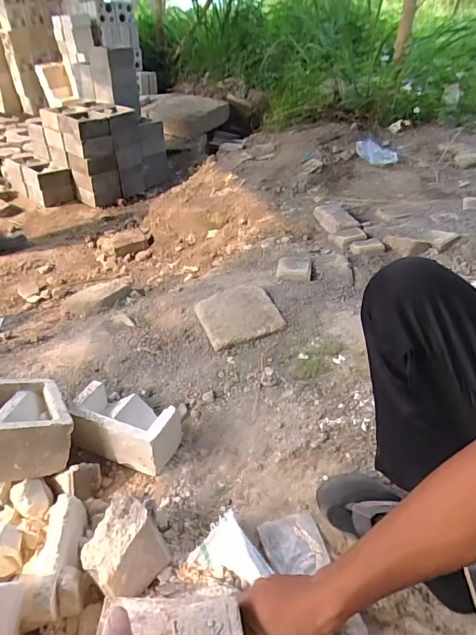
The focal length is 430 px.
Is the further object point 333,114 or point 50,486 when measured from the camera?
point 333,114

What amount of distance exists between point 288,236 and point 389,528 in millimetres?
1318

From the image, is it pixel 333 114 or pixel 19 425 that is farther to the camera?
pixel 333 114

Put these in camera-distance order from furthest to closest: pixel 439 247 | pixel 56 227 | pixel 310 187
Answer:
1. pixel 56 227
2. pixel 310 187
3. pixel 439 247

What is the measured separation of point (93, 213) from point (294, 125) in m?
1.283

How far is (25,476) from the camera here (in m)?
0.735

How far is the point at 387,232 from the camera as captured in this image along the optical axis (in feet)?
5.150

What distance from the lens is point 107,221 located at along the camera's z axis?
2377 mm

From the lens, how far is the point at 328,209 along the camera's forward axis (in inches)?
68.19

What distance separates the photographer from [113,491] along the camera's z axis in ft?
2.646

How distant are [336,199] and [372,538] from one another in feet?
5.424

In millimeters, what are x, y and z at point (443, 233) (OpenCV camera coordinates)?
(744, -304, 1555)

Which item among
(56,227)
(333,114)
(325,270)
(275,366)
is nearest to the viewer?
(275,366)

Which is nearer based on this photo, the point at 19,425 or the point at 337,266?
the point at 19,425

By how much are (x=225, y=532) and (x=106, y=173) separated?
7.367 feet

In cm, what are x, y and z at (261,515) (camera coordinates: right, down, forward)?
(4.2, 34.5, 74.8)

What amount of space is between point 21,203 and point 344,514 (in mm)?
2501

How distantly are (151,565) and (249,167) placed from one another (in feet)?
6.160

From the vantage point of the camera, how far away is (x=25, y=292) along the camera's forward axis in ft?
5.832

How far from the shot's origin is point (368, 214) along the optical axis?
174.4 centimetres

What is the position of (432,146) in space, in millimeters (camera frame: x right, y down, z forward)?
(1108, -970, 2448)

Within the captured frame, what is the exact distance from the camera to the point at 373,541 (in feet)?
1.421

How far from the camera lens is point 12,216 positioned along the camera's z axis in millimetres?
2403
